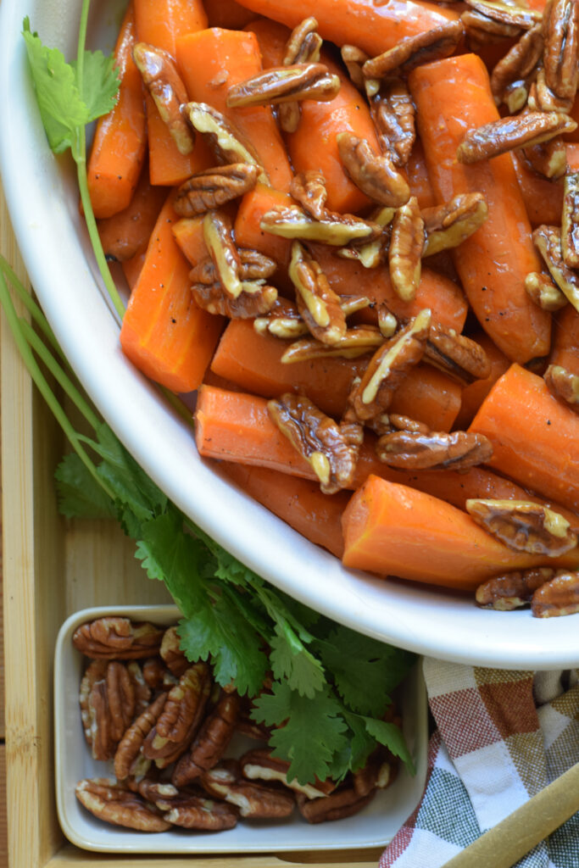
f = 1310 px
How about the white rectangular dish, does it exceed 10 cm across? Write 1 for yes and 0 for no.
0
Determine the physical width of the carrot at (498,182). Use a full sentence.
The carrot at (498,182) measures 2.3 cm across.
Judging by the image, how wide do you think the cilantro leaf at (303,729) is? Use a full sentence.
The true width of the cilantro leaf at (303,729) is 3.1 cm.
Measure the pecan half at (433,450) for me, longest side. Use a full sentence.
Lengthwise, the pecan half at (433,450) comes in at around 3.2 cm.
Okay, and how long is the white rectangular dish? Use a full sentence.
Judging from the image, the white rectangular dish is about 11.5 cm long.
how long is the carrot at (498,182) actually, not in the image
Use a full sentence.
Measured end to end, the carrot at (498,182) is approximately 8.7 cm.
From where this photo was taken, how far away is the white rectangular dish? Use a full sentence.
The camera depth at the white rectangular dish is 41.6 cm.
